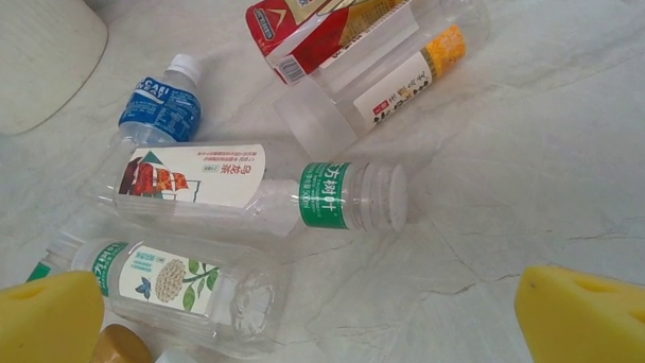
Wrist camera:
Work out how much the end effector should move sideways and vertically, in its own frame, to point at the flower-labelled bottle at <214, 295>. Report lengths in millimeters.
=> To line the gripper up with the flower-labelled bottle at <214, 295> in its own frame, it should move 49 mm left and 107 mm down.
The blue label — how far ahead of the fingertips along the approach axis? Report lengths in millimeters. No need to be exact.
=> Looks like 264 mm.
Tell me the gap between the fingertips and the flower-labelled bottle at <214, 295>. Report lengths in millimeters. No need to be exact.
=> About 151 mm.
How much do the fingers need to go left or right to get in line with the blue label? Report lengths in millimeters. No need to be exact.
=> 114 mm left to line up with the blue label.
